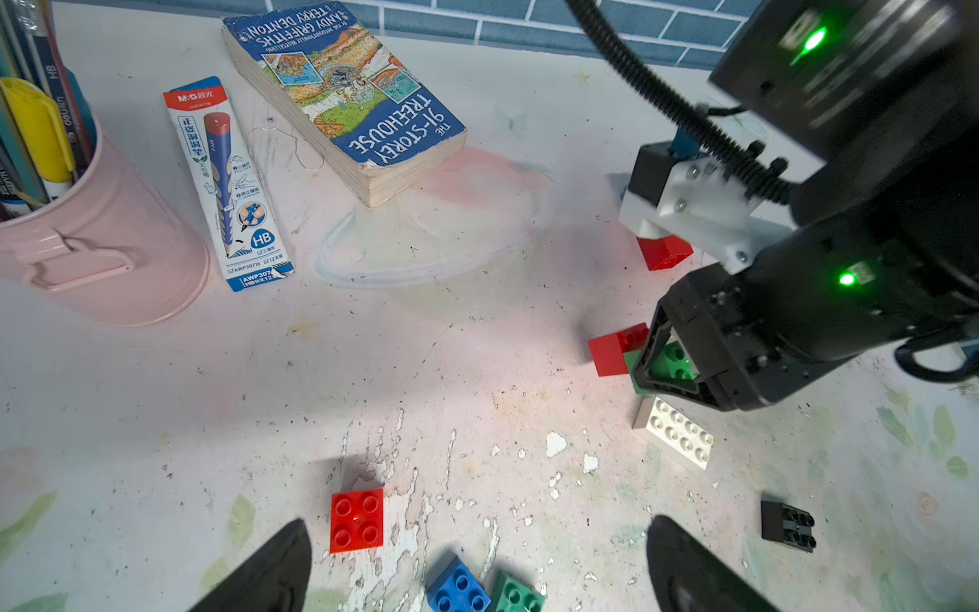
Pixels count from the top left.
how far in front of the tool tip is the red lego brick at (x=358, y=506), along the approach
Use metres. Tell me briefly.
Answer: Estimated 0.085 m.
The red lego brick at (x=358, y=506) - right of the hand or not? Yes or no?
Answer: no
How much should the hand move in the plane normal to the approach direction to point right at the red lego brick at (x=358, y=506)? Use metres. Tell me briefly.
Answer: You'd move 0.076 m left and 0.105 m down.
